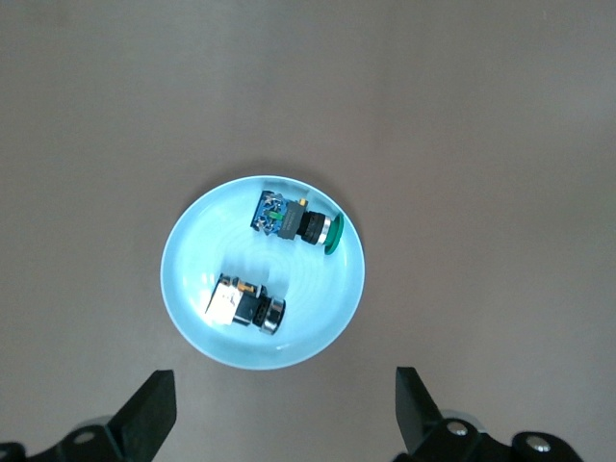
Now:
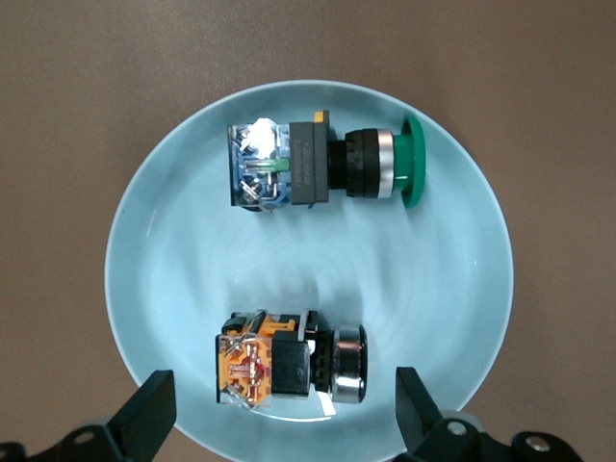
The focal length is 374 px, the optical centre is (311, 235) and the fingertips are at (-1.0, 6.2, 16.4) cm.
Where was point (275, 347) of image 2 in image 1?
[243, 297]
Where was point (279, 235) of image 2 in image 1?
[260, 243]
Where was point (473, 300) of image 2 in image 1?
[338, 307]
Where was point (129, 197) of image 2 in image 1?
[200, 200]
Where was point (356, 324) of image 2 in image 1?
[282, 299]
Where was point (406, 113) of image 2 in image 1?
[340, 213]
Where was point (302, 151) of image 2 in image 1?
[290, 215]
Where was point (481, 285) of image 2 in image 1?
[344, 301]
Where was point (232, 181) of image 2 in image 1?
[255, 215]
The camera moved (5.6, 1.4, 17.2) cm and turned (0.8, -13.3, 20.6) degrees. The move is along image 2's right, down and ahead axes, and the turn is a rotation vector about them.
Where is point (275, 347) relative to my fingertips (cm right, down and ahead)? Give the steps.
Match in image 1: (243, 297)
Lens distortion: small
With the camera's turn undone = (243, 297) rotated by (-0.8, 13.3, -20.6) degrees = (356, 306)
Parallax in x = 356 − 275 = 81 px
Pixels from centre = 356 − 311 = 45 px
Depth = (focal length × move right − pixels from centre × move ahead) ÷ parallax = (374 × 5.6 − 45 × 17.2) ÷ 81 = (2094.4 − 774) ÷ 81 = 1320.4 ÷ 81 = 16.3 cm
Right of the camera = (x − centre x) × depth ÷ focal length = (275 − 311) × 16.3 ÷ 374 = -1.6 cm
Down from the camera = (y − centre y) × depth ÷ focal length = (347 − 235) × 16.3 ÷ 374 = 4.9 cm
Offset = (right, down, depth) − fingertips = (-1.6, 4.9, 16.3) − (-1.0, 6.2, 16.4) = (-0.6, -1.3, -0.1) cm
Between the fingers? maybe
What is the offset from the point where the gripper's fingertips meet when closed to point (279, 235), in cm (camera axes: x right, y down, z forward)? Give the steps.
Match in image 1: (260, 243)
Lens distortion: small
With the camera's turn undone = (260, 243) rotated by (-0.8, 13.3, -20.6) degrees = (352, 250)
Parallax in x = 352 − 279 = 73 px
Pixels from centre = 352 − 311 = 41 px
Depth = (focal length × move right − pixels from centre × move ahead) ÷ parallax = (374 × 5.6 − 41 × 17.2) ÷ 73 = (2094.4 − 705.2) ÷ 73 = 1389.2 ÷ 73 = 19.0 cm
Right of the camera = (x − centre x) × depth ÷ focal length = (279 − 311) × 19.0 ÷ 374 = -1.6 cm
Down from the camera = (y − centre y) × depth ÷ focal length = (235 − 235) × 19.0 ÷ 374 = 0.0 cm
Offset = (right, down, depth) − fingertips = (-1.6, 0.0, 19.0) − (-1.0, 6.2, 16.4) = (-0.6, -6.2, 2.6) cm
Between the fingers? no
